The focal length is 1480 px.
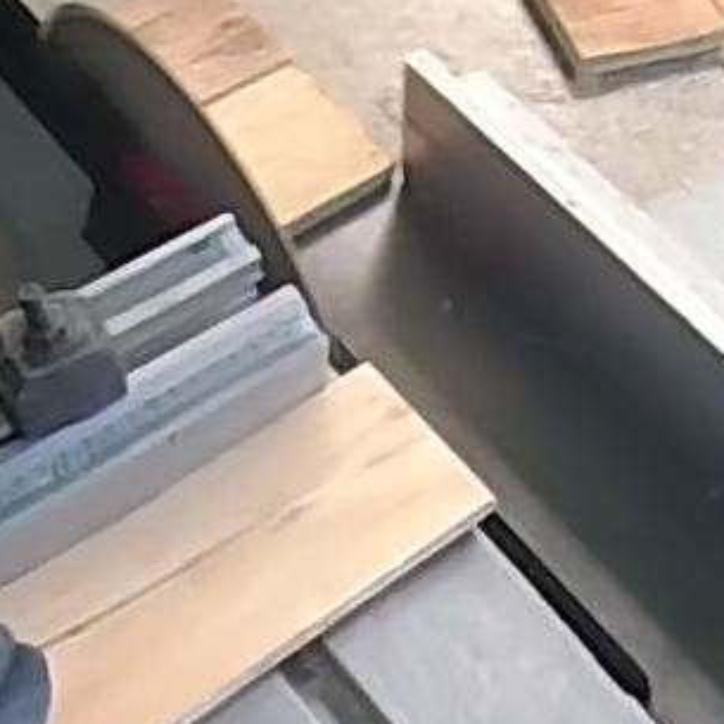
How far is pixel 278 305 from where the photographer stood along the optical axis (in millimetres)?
630

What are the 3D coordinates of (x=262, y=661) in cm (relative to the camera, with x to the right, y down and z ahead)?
(-3.9, 11.7, 58.2)

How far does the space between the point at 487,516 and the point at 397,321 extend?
12.4 centimetres

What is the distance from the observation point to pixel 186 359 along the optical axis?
2.019 ft

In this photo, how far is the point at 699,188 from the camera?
2.257ft

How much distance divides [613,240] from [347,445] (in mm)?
145

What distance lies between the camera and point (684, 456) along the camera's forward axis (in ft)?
2.150

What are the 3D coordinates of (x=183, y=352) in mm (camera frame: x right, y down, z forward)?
(-72, -4, 614)

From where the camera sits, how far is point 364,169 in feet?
2.471

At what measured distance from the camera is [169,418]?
0.610 m

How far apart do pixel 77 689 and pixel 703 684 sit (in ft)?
0.814

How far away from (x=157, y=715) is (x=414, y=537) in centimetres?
12.5

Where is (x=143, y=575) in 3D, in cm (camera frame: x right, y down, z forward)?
(-8.7, 8.6, 60.0)

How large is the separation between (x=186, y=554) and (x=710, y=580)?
224mm

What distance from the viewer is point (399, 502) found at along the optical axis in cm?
61.9

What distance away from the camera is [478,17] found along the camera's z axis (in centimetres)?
83.6

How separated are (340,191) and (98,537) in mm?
228

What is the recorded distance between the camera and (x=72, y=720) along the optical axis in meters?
0.561
